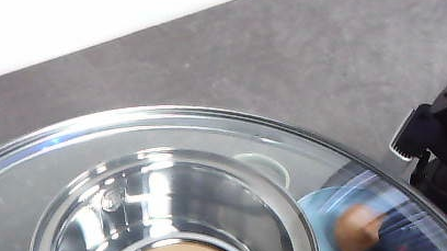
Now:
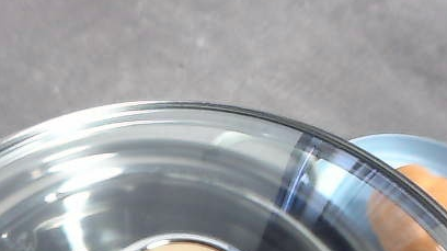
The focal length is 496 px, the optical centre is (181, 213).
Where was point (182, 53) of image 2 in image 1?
hidden
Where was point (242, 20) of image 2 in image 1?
[283, 101]
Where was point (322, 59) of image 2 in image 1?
[335, 133]
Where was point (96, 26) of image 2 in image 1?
[182, 95]
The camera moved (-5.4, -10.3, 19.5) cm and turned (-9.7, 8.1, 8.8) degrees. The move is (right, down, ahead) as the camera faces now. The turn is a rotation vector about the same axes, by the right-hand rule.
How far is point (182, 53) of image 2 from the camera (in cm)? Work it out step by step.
In image 1: hidden, so can't triangulate
Estimated depth ≈ 50.4 cm
